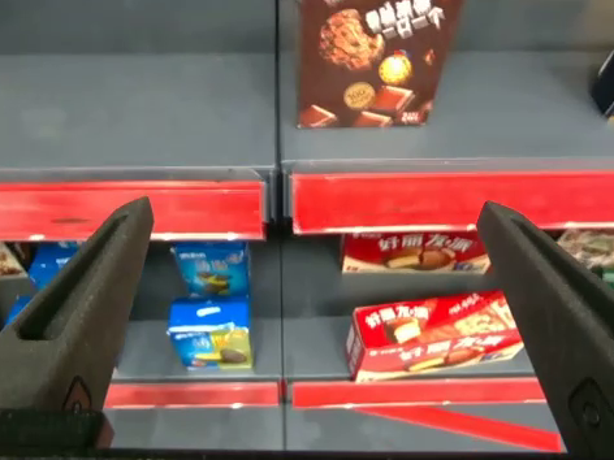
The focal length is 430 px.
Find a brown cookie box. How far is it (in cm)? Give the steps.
Position in the image: (373, 51)
Edges: (301, 60), (442, 60)
Size in the image = 442 − 301 = 141 px
Physical size ≈ 9.4 cm
Depth = focal length × physical size ÷ size in the image = 430 × 9.4 ÷ 141 = 28.7 cm
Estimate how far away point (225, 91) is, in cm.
33.6
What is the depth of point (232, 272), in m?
0.628
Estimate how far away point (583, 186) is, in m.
0.293
